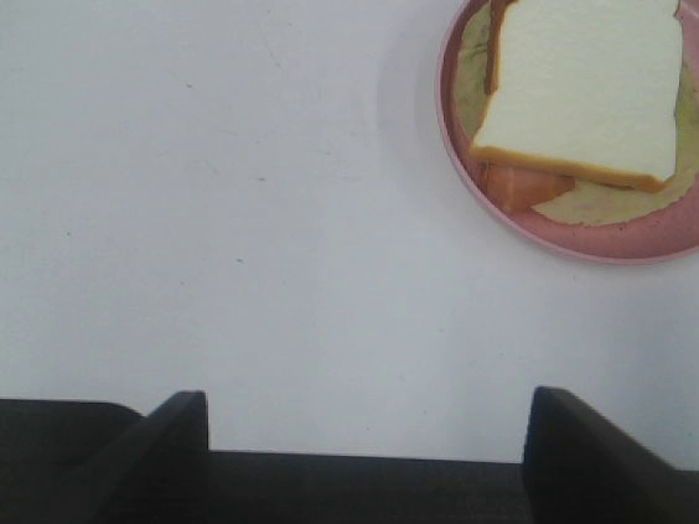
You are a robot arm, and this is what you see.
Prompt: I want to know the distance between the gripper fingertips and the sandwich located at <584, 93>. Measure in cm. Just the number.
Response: 28.3

